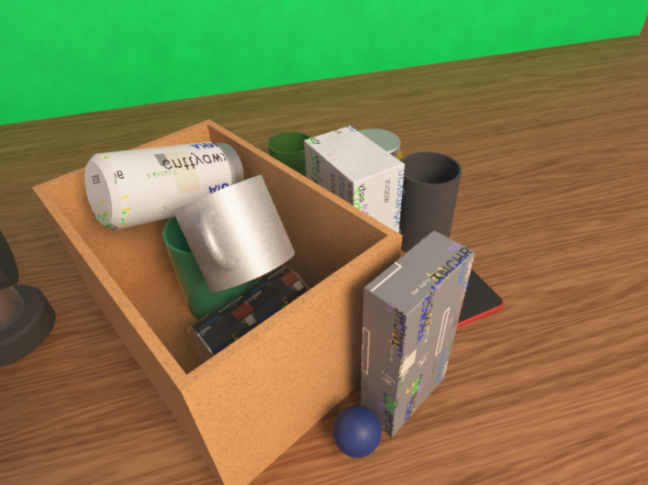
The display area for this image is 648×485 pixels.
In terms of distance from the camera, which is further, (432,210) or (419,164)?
(419,164)

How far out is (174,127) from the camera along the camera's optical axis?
88.8 centimetres

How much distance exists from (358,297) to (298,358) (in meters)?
0.07

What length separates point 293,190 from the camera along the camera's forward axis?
446 millimetres

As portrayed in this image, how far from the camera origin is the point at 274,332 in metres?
0.30

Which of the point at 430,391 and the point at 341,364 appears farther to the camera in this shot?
the point at 430,391

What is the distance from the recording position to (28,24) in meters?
0.83

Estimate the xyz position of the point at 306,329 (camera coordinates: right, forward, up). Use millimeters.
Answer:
(-13, 331, -64)

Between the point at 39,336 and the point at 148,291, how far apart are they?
0.12 meters

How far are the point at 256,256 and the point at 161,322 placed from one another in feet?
0.69

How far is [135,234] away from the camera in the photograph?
1.749 ft

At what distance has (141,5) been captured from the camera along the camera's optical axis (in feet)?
2.81

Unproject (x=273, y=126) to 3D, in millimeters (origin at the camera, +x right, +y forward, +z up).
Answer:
(-100, 875, 228)

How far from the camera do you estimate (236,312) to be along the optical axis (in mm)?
438

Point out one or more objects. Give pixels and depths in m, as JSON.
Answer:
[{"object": "jar", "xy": [157, 181], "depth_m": 0.407}, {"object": "box", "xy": [411, 327], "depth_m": 0.313}, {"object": "mug", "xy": [237, 233], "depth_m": 0.369}, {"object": "ball", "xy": [356, 431], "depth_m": 0.377}]

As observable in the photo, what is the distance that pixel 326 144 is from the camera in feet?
1.59

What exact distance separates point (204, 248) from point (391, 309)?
168mm
